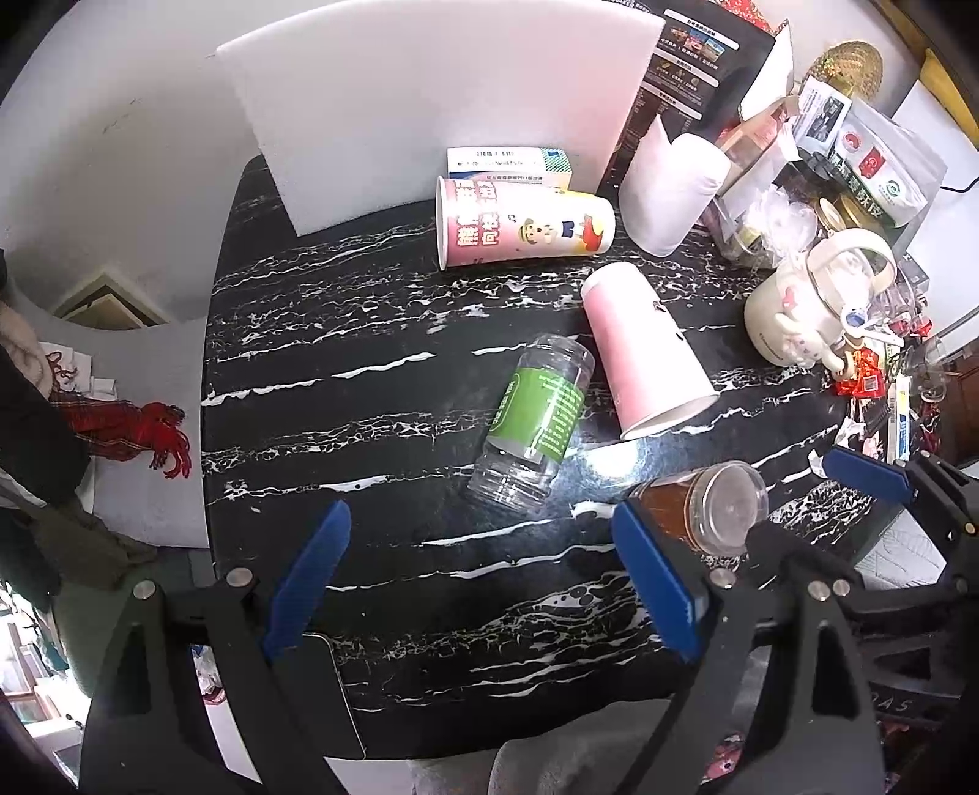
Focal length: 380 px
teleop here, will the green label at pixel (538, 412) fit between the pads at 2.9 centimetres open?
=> no
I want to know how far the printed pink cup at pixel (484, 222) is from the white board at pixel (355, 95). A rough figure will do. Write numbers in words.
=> seventeen centimetres
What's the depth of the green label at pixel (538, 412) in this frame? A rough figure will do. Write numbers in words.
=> twenty-six centimetres
